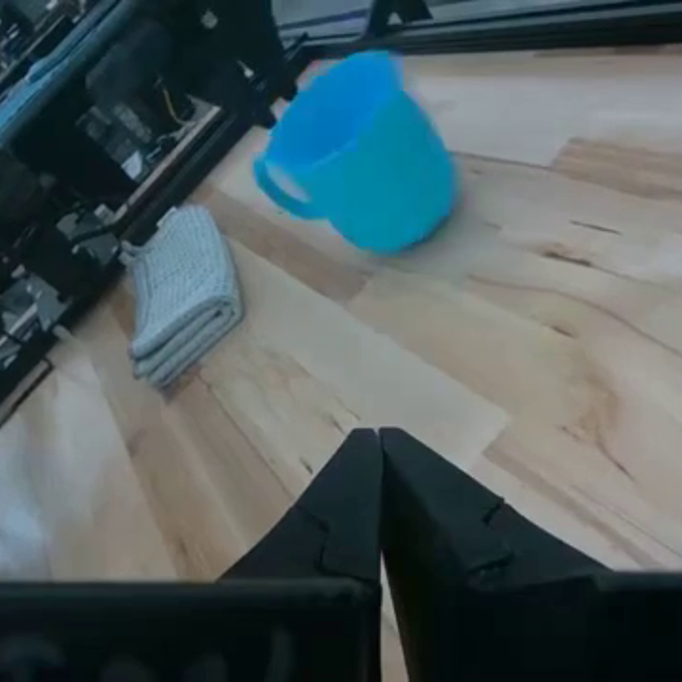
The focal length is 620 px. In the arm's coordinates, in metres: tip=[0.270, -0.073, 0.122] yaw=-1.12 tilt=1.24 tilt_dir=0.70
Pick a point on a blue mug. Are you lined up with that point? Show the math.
Blue mug: at (357, 150)
Where the gripper would land if lowered straight down: (610, 675)
Offset right in the picture ~ -0.028 m
Offset up in the picture ~ 0.243 m
Picture right, in the arm's axes = (cos(yaw), sin(yaw)) = (cos(-1.12), sin(-1.12)) = (0.436, -0.900)
Picture up, in the arm's axes = (-sin(yaw), cos(yaw)) = (0.900, 0.436)
Move = offset right * picture right + offset up * picture up = -0.028 * (0.436, -0.900) + 0.243 * (0.900, 0.436) = (0.206, 0.131) m
Goal = tip + move = (0.270, -0.073) + (0.206, 0.131) = (0.476, 0.058) m
Length of the move = sqrt(0.206**2 + 0.131**2) = 0.244 m
Lined up (within 0.02 m)? 0.244 >= 0.02, so no
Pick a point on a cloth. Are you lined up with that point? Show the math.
Cloth: at (184, 273)
Where the gripper would land if lowered straight down: (610, 675)
Offset right in the picture ~ -0.235 m
Offset up in the picture ~ 0.357 m
Picture right, in the arm's axes = (cos(yaw), sin(yaw)) = (cos(-1.12), sin(-1.12)) = (0.436, -0.900)
Picture up, in the arm's axes = (-sin(yaw), cos(yaw)) = (0.900, 0.436)
Move = offset right * picture right + offset up * picture up = -0.235 * (0.436, -0.900) + 0.357 * (0.900, 0.436) = (0.219, 0.367) m
Goal = tip + move = (0.270, -0.073) + (0.219, 0.367) = (0.489, 0.294) m
Length of the move = sqrt(0.219**2 + 0.367**2) = 0.427 m
Lined up (within 0.02 m)? 0.427 >= 0.02, so no
